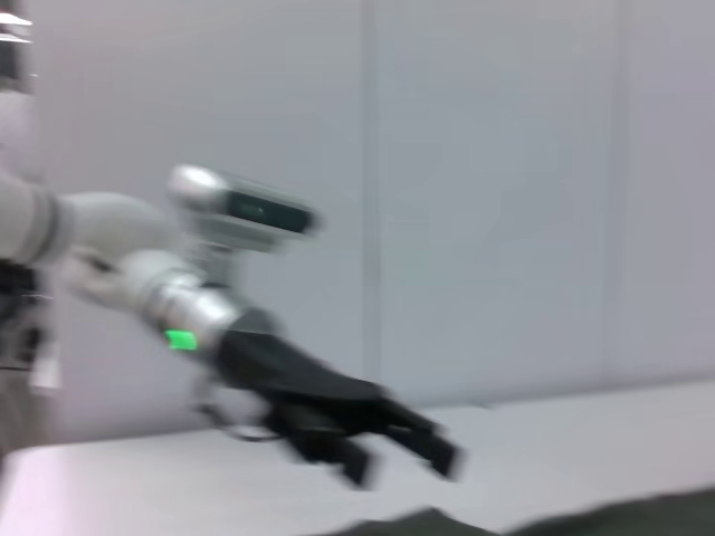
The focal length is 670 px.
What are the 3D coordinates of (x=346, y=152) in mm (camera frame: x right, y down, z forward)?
(-22, -152, 868)

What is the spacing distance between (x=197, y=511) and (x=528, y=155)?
2.063 ft

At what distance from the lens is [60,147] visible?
0.767 m

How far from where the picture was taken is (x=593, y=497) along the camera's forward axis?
2.216 ft

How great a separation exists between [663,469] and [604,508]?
14.1 cm

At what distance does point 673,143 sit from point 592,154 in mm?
138

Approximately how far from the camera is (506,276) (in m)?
0.965

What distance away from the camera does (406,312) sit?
928 millimetres

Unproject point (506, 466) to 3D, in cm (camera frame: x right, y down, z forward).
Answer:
(15.6, 21.4, 74.2)

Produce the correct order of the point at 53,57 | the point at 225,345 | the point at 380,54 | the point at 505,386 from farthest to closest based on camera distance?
the point at 505,386
the point at 380,54
the point at 53,57
the point at 225,345

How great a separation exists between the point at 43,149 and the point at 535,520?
0.644 meters

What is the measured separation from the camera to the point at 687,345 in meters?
1.073

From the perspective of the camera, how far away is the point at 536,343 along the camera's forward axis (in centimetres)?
99.4

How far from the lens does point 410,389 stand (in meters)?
0.946

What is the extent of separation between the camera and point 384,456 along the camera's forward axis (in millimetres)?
764

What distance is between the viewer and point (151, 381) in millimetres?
845

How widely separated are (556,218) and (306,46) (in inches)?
16.77

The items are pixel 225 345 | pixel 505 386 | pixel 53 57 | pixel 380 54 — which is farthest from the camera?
pixel 505 386

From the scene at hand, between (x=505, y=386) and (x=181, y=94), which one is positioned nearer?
(x=181, y=94)

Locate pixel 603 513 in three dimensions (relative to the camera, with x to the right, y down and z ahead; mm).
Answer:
(224, 227, 638)

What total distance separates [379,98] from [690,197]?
51.7 centimetres

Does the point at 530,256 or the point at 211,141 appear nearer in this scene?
the point at 211,141

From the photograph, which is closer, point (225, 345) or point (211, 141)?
point (225, 345)
